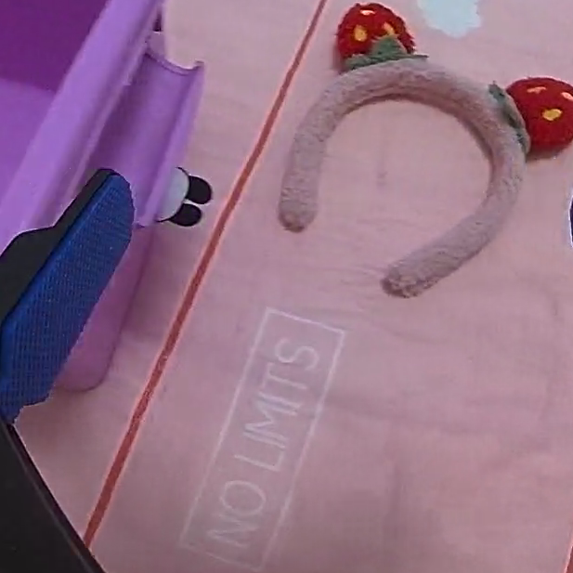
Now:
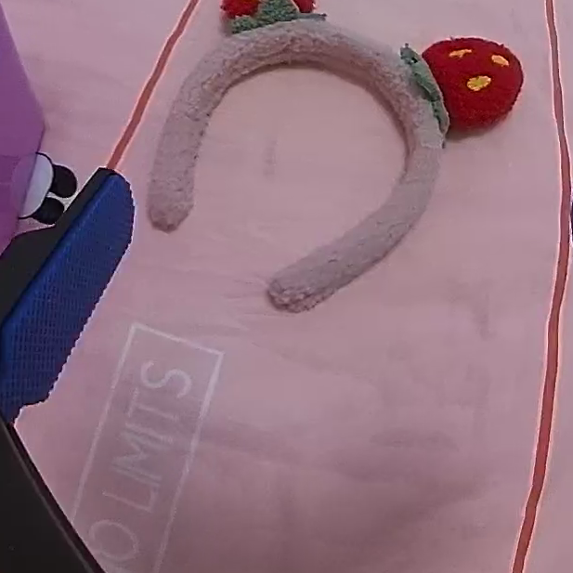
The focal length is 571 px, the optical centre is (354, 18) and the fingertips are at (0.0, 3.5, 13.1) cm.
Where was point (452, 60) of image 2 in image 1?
[531, 96]
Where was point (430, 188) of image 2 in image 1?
[514, 199]
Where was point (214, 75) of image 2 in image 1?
[335, 103]
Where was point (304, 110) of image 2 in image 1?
[407, 134]
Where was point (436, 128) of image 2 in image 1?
[519, 150]
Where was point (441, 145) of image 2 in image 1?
[523, 164]
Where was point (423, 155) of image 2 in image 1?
[509, 172]
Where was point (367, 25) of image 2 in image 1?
[458, 65]
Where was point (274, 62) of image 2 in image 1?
[381, 94]
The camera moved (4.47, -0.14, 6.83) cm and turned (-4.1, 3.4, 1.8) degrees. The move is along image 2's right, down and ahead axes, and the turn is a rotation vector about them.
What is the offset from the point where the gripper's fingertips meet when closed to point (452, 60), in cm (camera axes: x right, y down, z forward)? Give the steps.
Match in image 1: (531, 96)
Lens distortion: too large to triangulate
Estimated depth: about 32.2 cm
Right of the camera = (x - centre x) * depth / focal length = (452 - 354) * 32.2 / 571 = 5.5 cm
Down from the camera = (y - centre y) * depth / focal length = (60 - 18) * 32.2 / 571 = 2.4 cm
From the fingertips = (right, down, depth) - fingertips = (5.5, 2.4, 32.2) - (0.0, 3.5, 13.1) = (5.5, -1.1, 19.1) cm
Would the fingertips close on that exact spot? no
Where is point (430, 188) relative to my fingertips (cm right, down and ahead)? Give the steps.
Match in image 1: (514, 199)
Lens distortion: too large to triangulate
Estimated depth: about 27.9 cm
Right of the camera: about 3.9 cm
Down from the camera: about 8.7 cm
From the fingertips = (right, down, depth) - fingertips = (3.9, 8.7, 27.9) - (0.0, 3.5, 13.1) = (3.9, 5.2, 14.8) cm
Would the fingertips close on that exact spot? no
